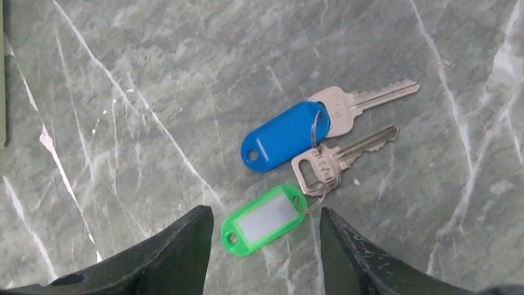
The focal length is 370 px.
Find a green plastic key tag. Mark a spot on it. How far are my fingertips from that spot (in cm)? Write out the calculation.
Where the fingertips would meet: at (283, 217), depth ≈ 14.9 cm
Green plastic key tag: at (269, 216), depth ≈ 18.2 cm
Ahead = object depth - fingertip depth = 18.2 - 14.9 = 3.3 cm
Right of the fingertips ≈ -0.7 cm
Down from the fingertips ≈ 0.3 cm
Distance = √(ahead² + right² + down²) = √(3.3² + (-0.7)² + 0.3²) = 3.4 cm
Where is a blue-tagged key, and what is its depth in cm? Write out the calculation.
Position in the image: (282, 138)
Edge pixels: (244, 161), (326, 112)
Apparent span = √((326 - 244)² + (161 - 112)²) = 96 px
Physical span ≈ 4.8 cm
Depth = focal length · physical span / apparent span = 370 · 4.8 / 96 = 18.5 cm
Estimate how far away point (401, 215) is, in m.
0.168
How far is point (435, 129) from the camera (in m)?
0.167
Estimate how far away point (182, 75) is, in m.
0.203
